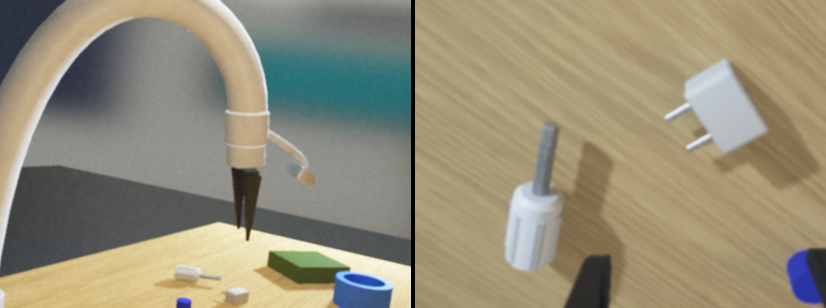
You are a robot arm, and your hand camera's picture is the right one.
Compare the depth of the screwdriver @ (535, 210) and the charger @ (722, 107); which is closer to the camera? Use a full sentence.
Between the screwdriver @ (535, 210) and the charger @ (722, 107), the one that comes first in depth is the charger.

From this vantage point, how far off is the cap @ (801, 278)? Use a full sentence.
In camera coordinates, the cap @ (801, 278) has a depth of 25.1 centimeters.

Let me know the depth of the point at (653, 11). Use a full sentence.
The point at (653, 11) lies at roughly 21.2 centimeters from the camera.

what depth is the point at (781, 124) at
Use a full sentence.
The z-distance from the camera to the point at (781, 124) is 22.9 centimeters.

distance camera the point at (788, 139)
Use a full sentence.
The point at (788, 139) has a depth from the camera of 23.3 centimeters.

Let me know the depth of the point at (762, 109). Use a full sentence.
The range from the camera to the point at (762, 109) is 22.7 centimeters.

